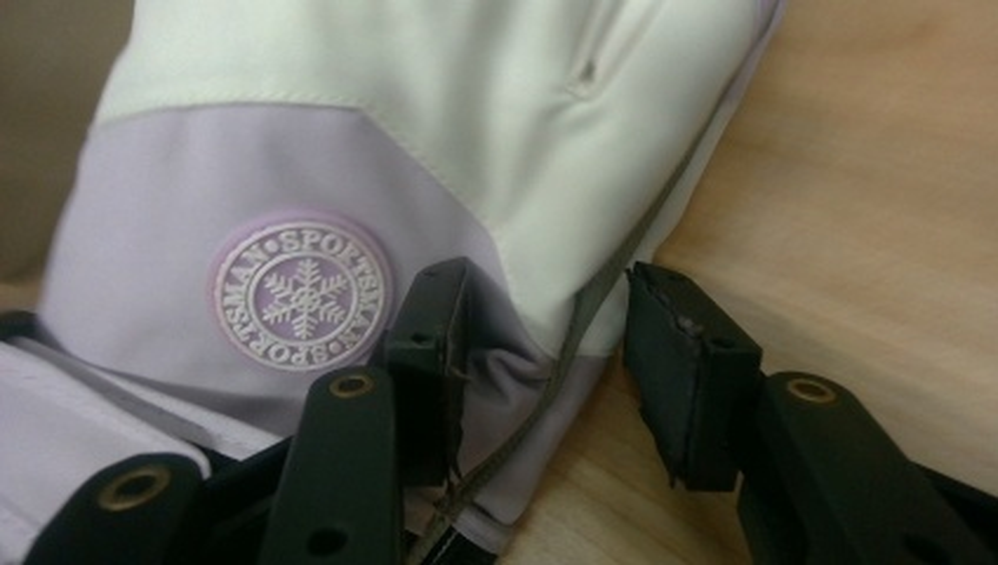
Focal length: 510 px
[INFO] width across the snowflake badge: 3.2 cm.
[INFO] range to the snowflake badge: 9.3 cm.
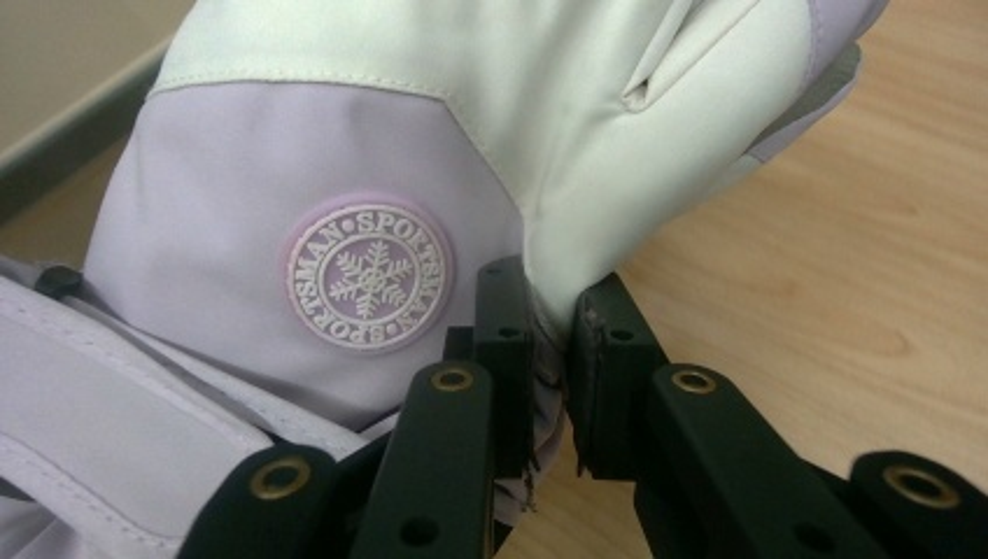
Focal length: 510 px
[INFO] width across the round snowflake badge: 2.8 cm.
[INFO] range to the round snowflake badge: 8.9 cm.
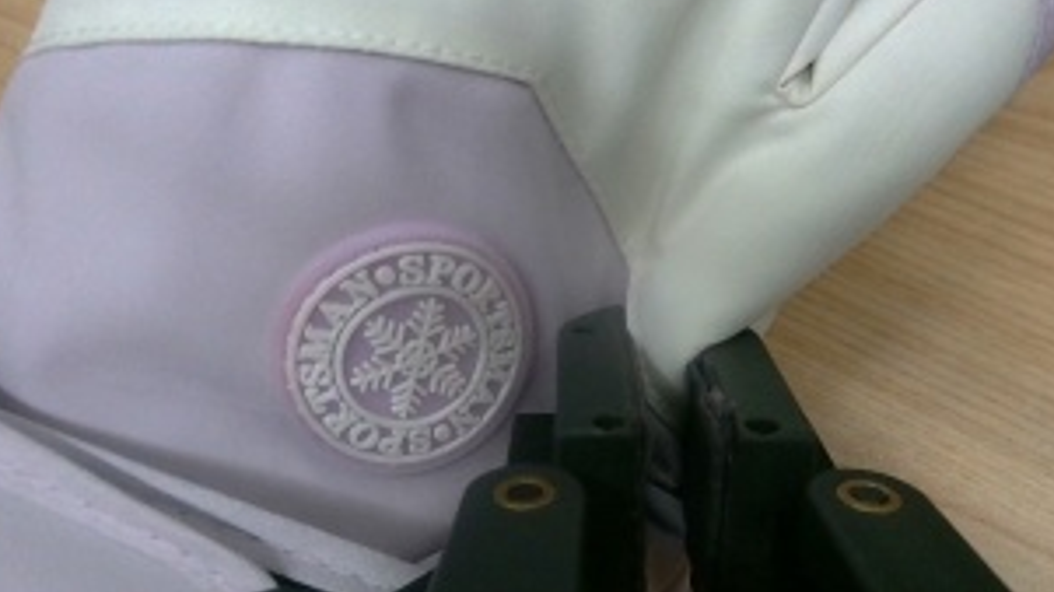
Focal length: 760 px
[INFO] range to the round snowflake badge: 8.5 cm.
